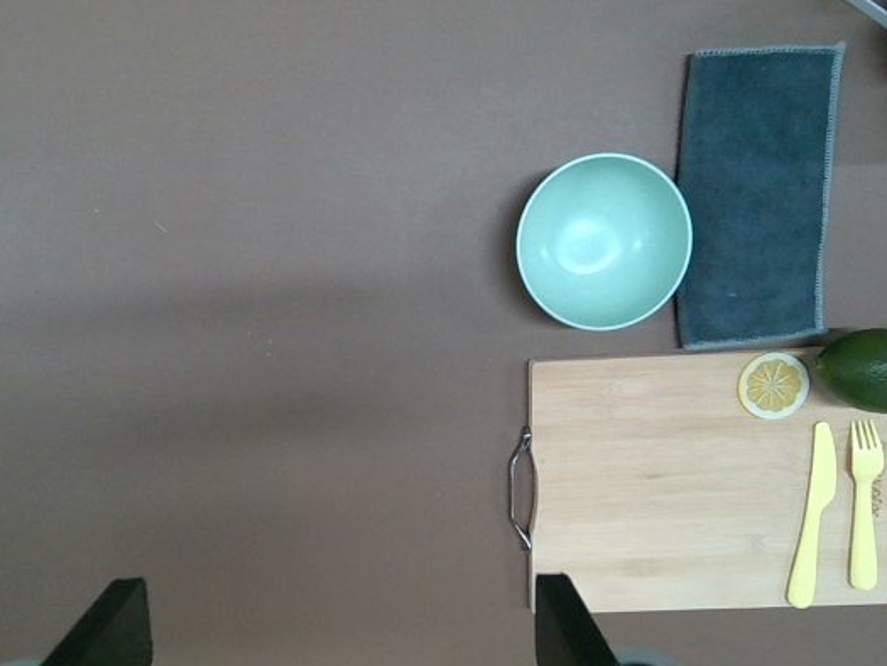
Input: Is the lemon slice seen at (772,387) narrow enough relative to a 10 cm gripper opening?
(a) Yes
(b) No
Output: a
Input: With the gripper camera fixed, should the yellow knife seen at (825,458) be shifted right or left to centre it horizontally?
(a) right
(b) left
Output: b
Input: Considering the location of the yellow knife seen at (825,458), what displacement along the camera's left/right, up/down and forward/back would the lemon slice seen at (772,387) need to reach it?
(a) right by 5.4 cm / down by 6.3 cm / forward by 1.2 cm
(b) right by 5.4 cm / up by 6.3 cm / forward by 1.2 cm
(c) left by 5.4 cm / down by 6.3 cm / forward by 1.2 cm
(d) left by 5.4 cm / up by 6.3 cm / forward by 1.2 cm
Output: a
